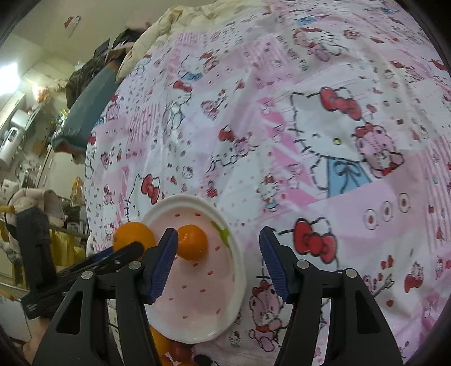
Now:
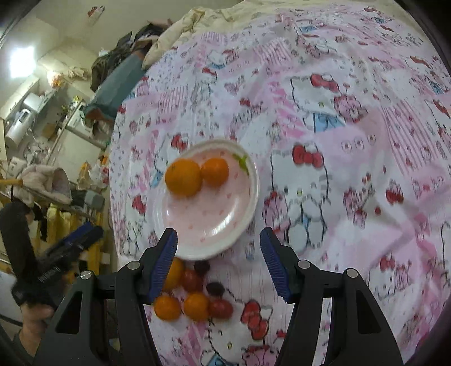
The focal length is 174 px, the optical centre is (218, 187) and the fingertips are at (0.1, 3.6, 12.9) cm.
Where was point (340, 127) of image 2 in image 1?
[364, 184]
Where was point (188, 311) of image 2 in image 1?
out of view
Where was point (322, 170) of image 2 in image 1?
[332, 262]
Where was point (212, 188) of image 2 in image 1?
[189, 260]
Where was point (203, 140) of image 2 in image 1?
[173, 193]
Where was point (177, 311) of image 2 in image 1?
out of view
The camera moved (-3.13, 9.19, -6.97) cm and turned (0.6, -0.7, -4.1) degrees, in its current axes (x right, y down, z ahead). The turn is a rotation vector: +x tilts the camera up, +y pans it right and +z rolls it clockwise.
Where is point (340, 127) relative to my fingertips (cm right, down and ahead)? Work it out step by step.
Match in image 1: (364, 184)
Lens distortion: too large to triangulate
Depth by eye ~ 18.7 cm
Right of the camera ~ 16.9 cm
Down from the camera ~ -8.4 cm
Offset = (right, down, depth) - fingertips = (16.9, -8.4, 18.7) - (0.1, 3.6, 12.9) = (16.8, -12.0, 5.8) cm
Between the fingers? no
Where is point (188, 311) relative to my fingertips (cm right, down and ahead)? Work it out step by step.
Match in image 1: out of view, so can't triangulate
Depth by eye ~ 18.9 cm
Right of the camera ~ -4.0 cm
Down from the camera ~ 16.7 cm
Offset = (right, down, depth) - fingertips = (-4.0, 16.7, 18.9) - (0.1, 3.6, 12.9) = (-4.1, 13.1, 6.0) cm
Between the fingers? no
